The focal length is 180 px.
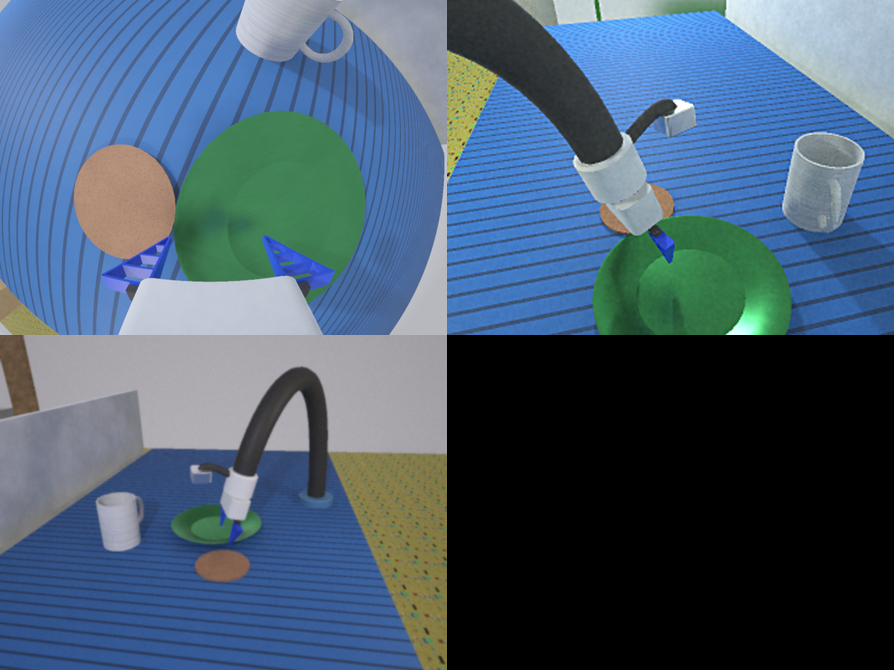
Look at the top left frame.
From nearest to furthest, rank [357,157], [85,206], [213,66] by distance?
[85,206] < [213,66] < [357,157]

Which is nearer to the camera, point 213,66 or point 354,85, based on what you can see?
point 213,66

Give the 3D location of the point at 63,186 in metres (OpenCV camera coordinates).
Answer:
(-0.160, 0.019, 0.125)

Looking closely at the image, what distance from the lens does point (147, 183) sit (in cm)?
13.7

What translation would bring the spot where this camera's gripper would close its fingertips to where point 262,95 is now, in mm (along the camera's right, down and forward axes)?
(44, -127, 34)

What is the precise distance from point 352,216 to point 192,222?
0.173m

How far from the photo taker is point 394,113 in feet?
0.679

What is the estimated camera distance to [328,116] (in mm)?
174

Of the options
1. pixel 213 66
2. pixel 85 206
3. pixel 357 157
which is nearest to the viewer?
pixel 85 206

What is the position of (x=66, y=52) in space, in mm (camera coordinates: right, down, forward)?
(-203, -149, 128)

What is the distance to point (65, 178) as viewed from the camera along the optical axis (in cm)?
12.6

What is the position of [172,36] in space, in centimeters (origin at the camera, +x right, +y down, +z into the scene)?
(-5.6, -14.4, 15.1)

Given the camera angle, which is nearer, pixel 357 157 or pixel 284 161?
pixel 284 161

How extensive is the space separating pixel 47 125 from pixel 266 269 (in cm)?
28.1

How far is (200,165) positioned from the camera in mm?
131

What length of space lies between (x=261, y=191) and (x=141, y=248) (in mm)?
118

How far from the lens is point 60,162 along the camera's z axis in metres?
0.126

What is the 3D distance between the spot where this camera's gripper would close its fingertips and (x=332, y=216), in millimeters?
129

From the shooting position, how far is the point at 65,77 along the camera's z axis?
128mm

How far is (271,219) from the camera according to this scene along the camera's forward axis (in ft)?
0.498

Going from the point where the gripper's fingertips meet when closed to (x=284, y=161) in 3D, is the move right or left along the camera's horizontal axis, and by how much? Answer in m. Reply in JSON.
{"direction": "right", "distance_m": 0.061}

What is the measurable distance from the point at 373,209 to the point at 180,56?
31.0 centimetres

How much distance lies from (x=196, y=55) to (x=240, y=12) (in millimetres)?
103

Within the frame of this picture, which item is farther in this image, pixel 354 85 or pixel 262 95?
pixel 354 85

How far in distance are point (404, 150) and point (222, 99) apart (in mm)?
350

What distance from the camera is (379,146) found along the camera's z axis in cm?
19.0
